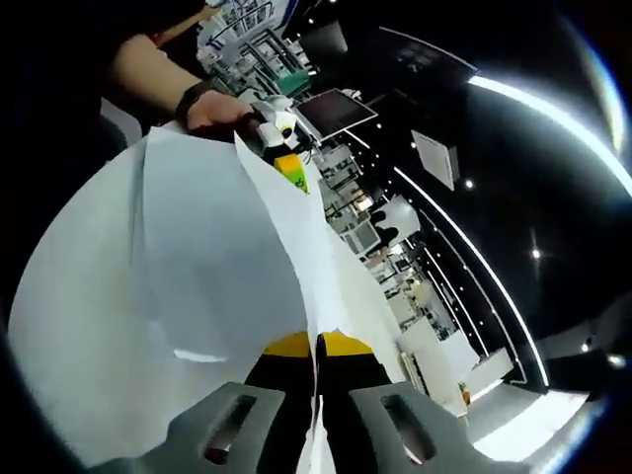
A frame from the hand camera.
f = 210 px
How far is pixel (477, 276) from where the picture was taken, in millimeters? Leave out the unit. 4101
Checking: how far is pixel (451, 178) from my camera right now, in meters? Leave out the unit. 2.738
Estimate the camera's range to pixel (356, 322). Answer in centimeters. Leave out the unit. 42.4
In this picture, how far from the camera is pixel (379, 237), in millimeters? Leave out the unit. 2883
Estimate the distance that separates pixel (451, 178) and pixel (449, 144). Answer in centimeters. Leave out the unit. 57.6
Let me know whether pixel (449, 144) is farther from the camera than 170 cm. yes
